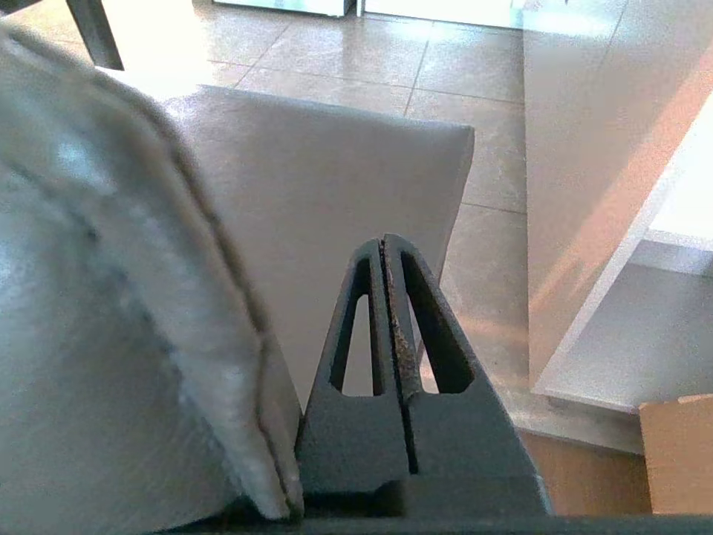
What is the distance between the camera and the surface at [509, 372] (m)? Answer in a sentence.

The camera is separated from the surface at [509, 372] by 0.923 m.

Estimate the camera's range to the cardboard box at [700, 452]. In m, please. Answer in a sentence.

The cardboard box at [700, 452] is at a depth of 0.622 m.

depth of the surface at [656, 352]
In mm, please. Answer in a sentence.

The surface at [656, 352] lies at roughly 814 mm from the camera.

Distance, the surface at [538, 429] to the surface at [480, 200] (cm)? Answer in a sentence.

The actual distance between the surface at [538, 429] and the surface at [480, 200] is close to 64.1 cm.

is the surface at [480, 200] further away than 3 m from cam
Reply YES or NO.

NO

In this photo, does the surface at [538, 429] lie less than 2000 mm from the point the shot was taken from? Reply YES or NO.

YES

